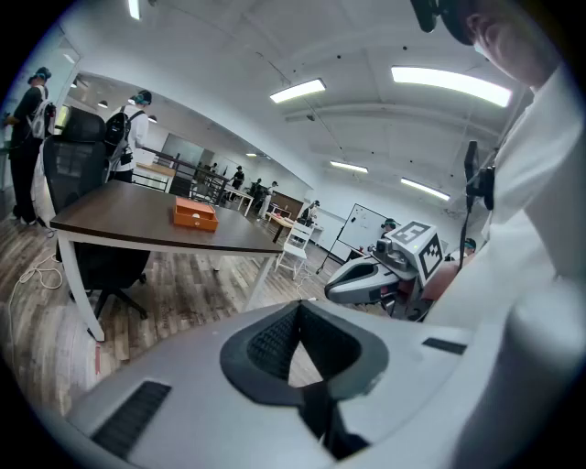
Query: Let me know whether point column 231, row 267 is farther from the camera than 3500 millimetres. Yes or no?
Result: no
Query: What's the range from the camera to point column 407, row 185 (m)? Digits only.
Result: 3.524
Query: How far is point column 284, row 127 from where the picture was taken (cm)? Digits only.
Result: 374.5
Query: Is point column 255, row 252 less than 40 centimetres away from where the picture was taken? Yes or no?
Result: no
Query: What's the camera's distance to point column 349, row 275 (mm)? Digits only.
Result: 224
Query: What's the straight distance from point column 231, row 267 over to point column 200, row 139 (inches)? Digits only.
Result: 225.1
